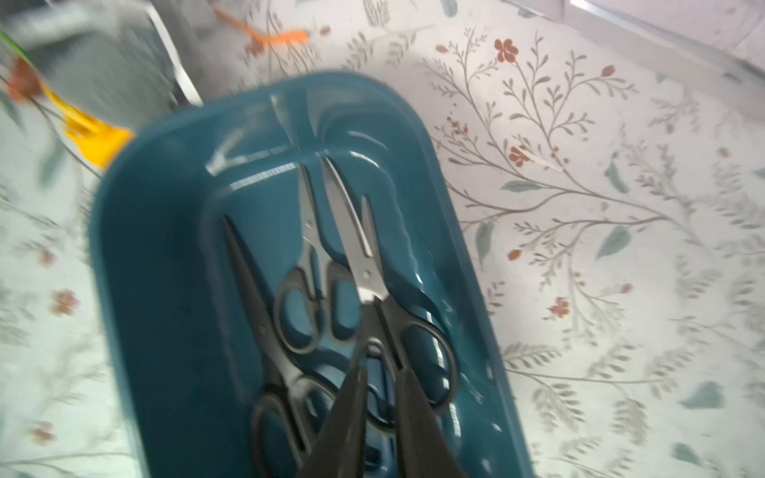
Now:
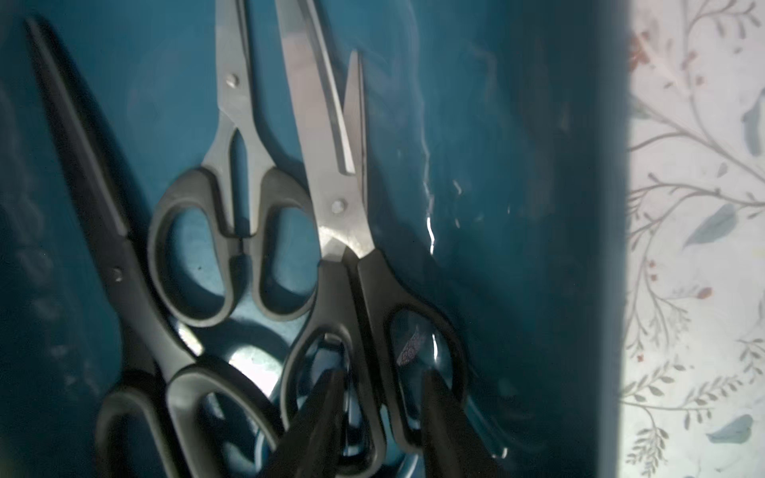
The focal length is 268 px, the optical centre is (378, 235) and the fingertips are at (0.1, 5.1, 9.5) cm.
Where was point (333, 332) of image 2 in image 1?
[373, 344]
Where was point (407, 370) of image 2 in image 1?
[421, 367]
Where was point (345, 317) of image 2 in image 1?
[378, 334]
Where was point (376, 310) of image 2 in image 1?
[395, 328]
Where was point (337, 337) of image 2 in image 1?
[376, 348]
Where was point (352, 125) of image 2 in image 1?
[367, 231]
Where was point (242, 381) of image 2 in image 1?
[327, 381]
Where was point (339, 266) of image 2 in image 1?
[371, 306]
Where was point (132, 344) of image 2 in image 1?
[268, 368]
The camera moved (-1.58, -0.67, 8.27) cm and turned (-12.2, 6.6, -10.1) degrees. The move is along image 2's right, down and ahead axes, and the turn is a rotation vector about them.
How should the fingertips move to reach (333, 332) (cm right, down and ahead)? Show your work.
In image 1: (373, 344)
Lens distortion: small, but non-square pixels can throw off triangulation
Depth: about 10.1 cm
Right of the camera: about -1.7 cm
Down from the camera: about 3.4 cm
Offset = (right, down, depth) - fingertips = (-1.7, 3.4, 10.1) - (0.1, 5.1, 9.5) = (-1.8, -1.7, 0.6) cm
If I closed now, would that point be between the fingertips? maybe
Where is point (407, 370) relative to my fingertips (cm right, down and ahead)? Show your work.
In image 1: (421, 367)
Lens distortion: small
Corrected for the turn = (421, 367) rotated by (12.2, -6.6, 10.1) degrees = (371, 304)
Parallax in y = 304 - 370 = -66 px
Pixels from centre = 304 - 235 = 69 px
Depth = (focal length * move down - pixels from centre * move ahead) / parallax = (268 * (-0.67) - 69 * 8.27) / (-66) = (-179.56 - 570.63) / (-66) = -750.19 / (-66) = 11.4 cm
Right of the camera: about 1.2 cm
Down from the camera: about 5.4 cm
Offset = (right, down, depth) - fingertips = (1.2, 5.4, 11.4) - (0.1, 5.1, 9.5) = (1.1, 0.3, 1.9) cm
If I closed now, would that point be between the fingertips? no
